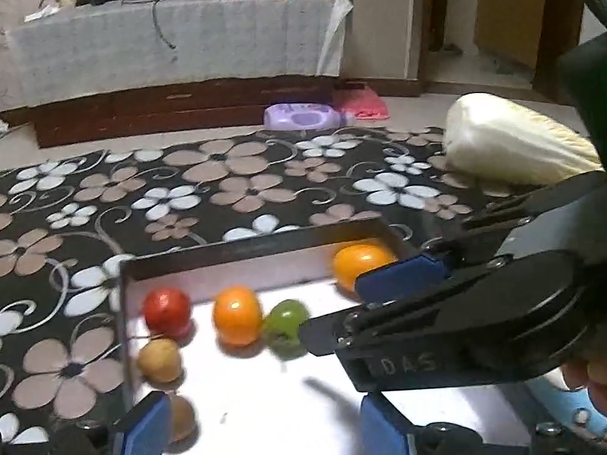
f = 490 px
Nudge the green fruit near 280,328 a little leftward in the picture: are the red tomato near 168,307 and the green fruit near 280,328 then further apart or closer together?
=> closer together
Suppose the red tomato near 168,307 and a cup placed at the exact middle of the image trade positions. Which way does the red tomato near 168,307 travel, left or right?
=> right
